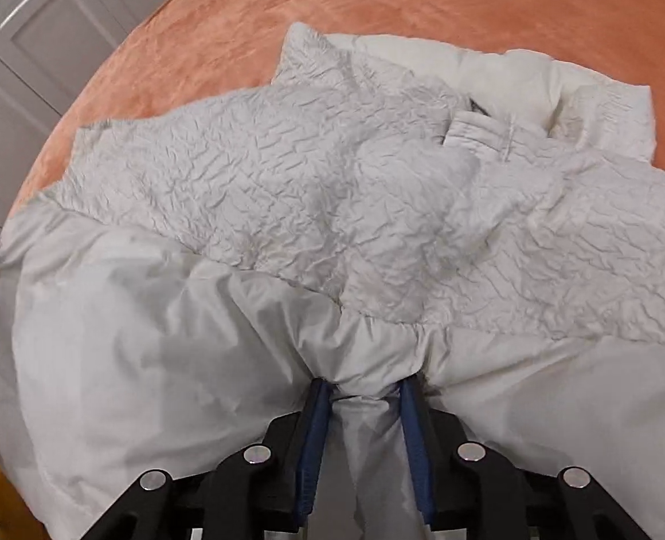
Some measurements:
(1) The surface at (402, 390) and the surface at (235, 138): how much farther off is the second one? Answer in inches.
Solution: 2.0 inches
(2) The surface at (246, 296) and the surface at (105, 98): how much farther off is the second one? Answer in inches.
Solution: 9.7 inches
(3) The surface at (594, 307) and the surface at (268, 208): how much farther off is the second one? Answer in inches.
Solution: 1.8 inches
